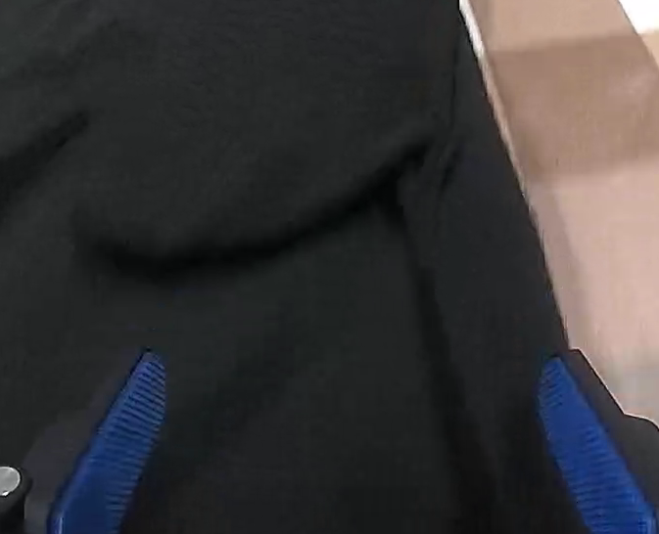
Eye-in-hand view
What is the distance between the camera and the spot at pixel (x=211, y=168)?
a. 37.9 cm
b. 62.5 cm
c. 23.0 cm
c
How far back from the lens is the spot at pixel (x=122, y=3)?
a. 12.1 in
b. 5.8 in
a
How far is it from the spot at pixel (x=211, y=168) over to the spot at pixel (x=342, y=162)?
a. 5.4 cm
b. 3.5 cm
a
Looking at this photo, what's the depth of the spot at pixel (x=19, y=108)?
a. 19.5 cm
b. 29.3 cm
b
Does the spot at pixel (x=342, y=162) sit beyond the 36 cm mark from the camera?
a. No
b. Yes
a
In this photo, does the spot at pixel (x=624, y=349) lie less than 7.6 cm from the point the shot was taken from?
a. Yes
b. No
b
